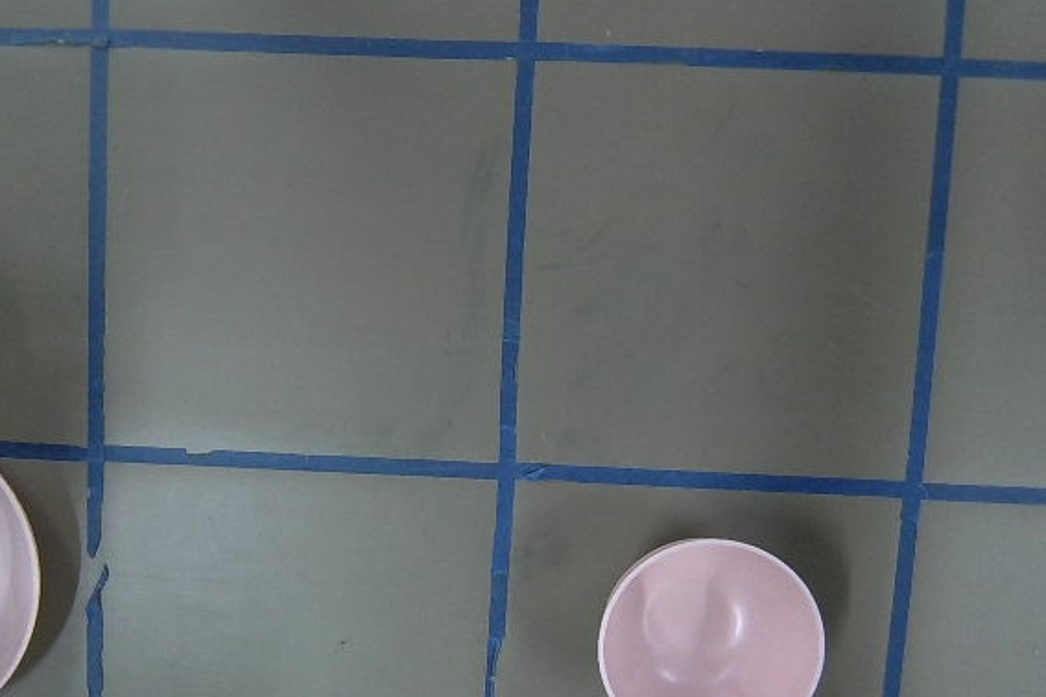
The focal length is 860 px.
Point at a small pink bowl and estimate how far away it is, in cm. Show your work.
Location: (711, 635)
Endpoints: (598, 647), (823, 647)
Apparent span = 823 - 598 = 225 px
Physical span ≈ 12.0 cm
Distance from the camera = focal length · physical span / apparent span = 860 · 12.0 / 225 = 45.9 cm
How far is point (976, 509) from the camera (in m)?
0.50
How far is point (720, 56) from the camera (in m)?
0.47
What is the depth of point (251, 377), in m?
0.50
